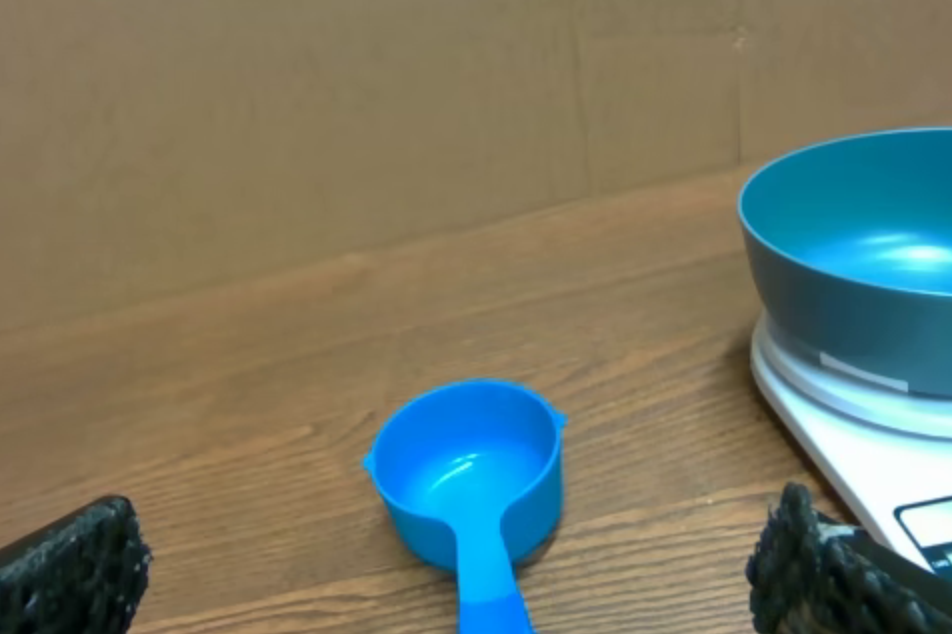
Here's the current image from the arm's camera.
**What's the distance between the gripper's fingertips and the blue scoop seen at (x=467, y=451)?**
24 centimetres

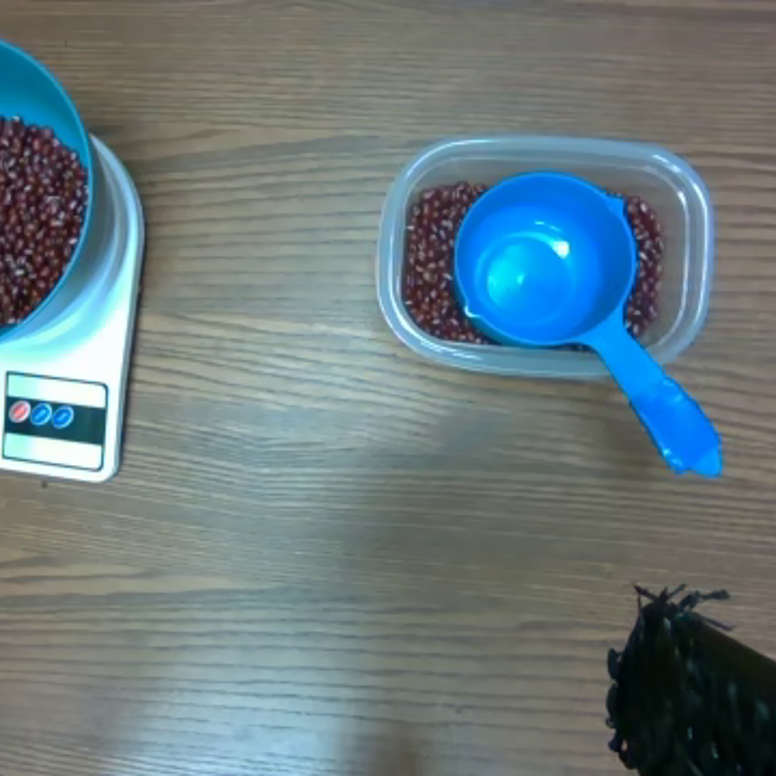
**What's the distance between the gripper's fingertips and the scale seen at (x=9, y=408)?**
38 centimetres

